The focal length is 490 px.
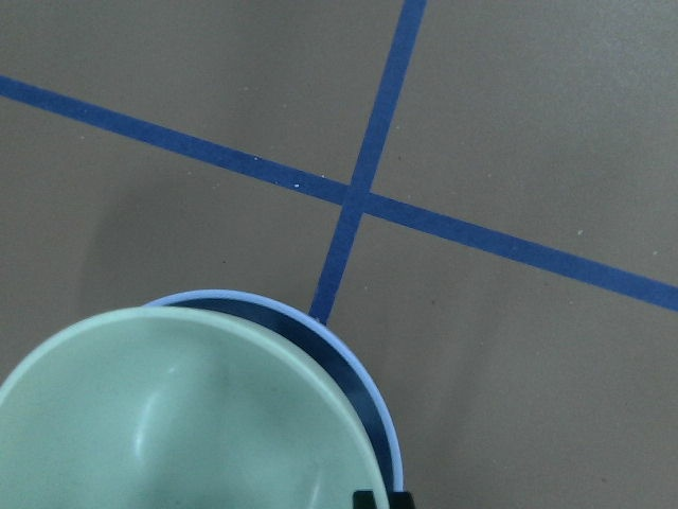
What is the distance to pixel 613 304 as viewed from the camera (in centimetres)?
21.3

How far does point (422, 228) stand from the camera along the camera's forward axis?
0.732 ft

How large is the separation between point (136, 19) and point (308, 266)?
14.9 centimetres

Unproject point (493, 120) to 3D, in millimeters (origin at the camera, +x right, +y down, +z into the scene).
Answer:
(69, -59, 218)

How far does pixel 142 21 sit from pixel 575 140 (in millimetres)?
212

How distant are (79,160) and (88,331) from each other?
0.118 m

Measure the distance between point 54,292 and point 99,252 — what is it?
0.105 feet

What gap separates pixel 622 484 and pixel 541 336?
7.3 cm

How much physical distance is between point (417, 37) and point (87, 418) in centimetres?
20.8

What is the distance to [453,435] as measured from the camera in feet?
0.732

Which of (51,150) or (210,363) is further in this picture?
(51,150)

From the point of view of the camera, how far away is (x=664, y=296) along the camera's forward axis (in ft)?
0.688

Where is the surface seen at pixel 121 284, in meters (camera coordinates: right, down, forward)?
(-0.109, 0.016, 0.243)

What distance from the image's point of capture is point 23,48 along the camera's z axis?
249mm

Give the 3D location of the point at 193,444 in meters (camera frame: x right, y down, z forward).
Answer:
(-0.058, 0.077, 0.195)

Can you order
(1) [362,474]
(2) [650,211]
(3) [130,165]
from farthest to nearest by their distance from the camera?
(3) [130,165] → (2) [650,211] → (1) [362,474]

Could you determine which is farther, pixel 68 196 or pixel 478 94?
pixel 68 196

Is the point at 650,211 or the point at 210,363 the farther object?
the point at 650,211

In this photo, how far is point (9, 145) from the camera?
0.251m

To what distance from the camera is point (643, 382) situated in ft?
0.694

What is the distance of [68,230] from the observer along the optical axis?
0.247 metres

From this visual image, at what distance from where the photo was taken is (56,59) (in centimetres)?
24.6

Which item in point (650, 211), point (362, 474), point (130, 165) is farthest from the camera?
point (130, 165)
